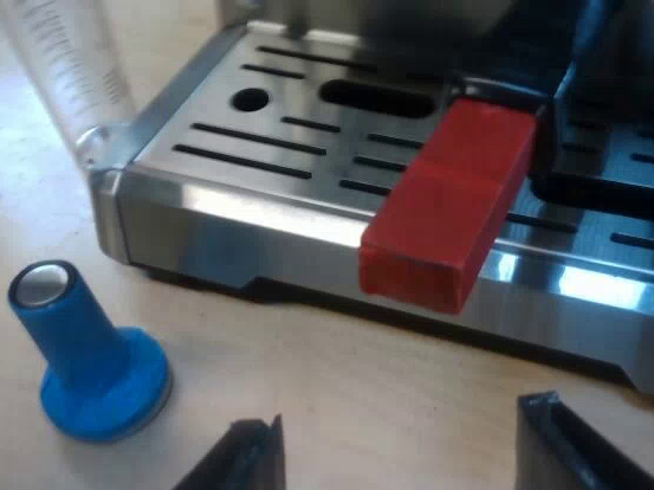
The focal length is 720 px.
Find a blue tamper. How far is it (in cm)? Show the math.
Pixel: (88, 355)
Edges: (66, 261), (122, 437)
Apparent span = √((122 - 66)² + (437 - 261)²) = 185 px
Real span ≈ 7.4 cm
Distance = focal length · real span / apparent span = 720 · 7.4 / 185 = 28.8 cm
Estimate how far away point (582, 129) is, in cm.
30.9
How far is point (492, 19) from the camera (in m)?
0.329
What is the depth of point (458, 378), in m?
0.301
